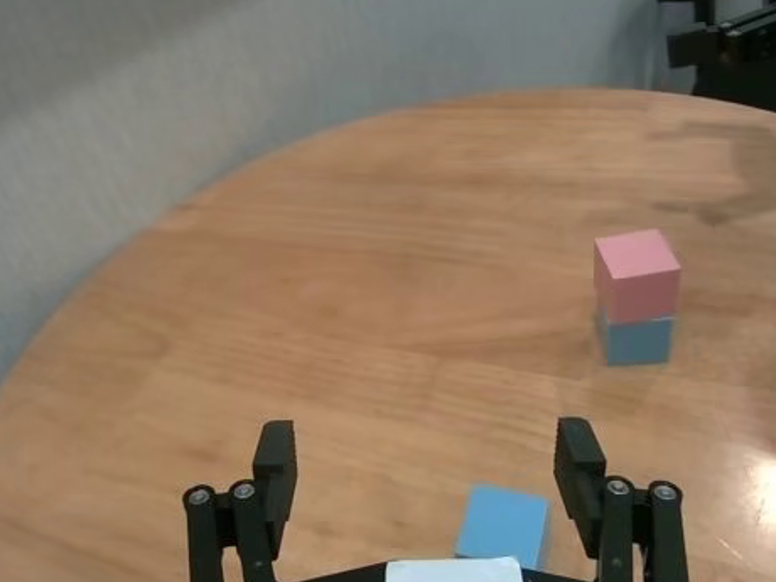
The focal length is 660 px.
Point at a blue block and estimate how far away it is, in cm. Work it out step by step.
Location: (505, 522)
Endpoints: (466, 519), (545, 533)
Apparent size = √((545 − 466)² + (533 − 519)²) = 80 px
True size ≈ 2.9 cm
Depth = focal length × true size / apparent size = 660 × 2.9 / 80 = 23.9 cm
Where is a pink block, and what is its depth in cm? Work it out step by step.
Location: (636, 267)
Endpoints: (629, 232), (645, 319)
Apparent size = √((645 − 629)² + (319 − 232)²) = 88 px
True size ≈ 4.1 cm
Depth = focal length × true size / apparent size = 660 × 4.1 / 88 = 30.7 cm
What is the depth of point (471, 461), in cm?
30.4
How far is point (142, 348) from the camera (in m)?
0.41
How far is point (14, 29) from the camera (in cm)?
40.7
